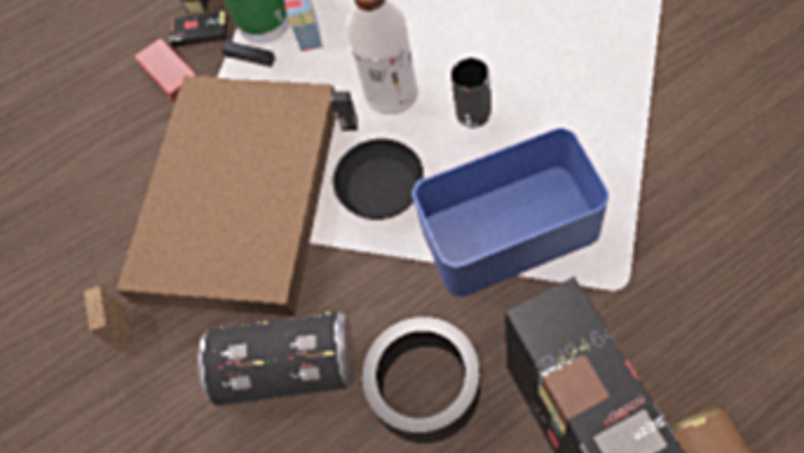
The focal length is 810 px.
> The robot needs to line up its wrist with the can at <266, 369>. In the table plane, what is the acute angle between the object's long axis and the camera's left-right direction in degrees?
5 deg
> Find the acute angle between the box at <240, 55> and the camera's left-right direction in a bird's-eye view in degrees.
19 deg
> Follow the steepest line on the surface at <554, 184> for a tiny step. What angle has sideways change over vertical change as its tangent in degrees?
89 deg
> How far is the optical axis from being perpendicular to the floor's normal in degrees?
63 deg
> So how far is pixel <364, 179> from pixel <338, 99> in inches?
3.2 in
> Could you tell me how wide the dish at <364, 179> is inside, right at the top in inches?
3.4 in
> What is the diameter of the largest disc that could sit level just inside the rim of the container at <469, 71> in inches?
1.4 in
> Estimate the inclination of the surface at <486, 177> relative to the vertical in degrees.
0 deg
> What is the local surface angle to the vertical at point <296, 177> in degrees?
90 deg
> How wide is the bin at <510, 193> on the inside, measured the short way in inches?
3.5 in
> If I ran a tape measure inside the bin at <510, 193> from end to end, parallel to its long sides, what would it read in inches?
6.2 in
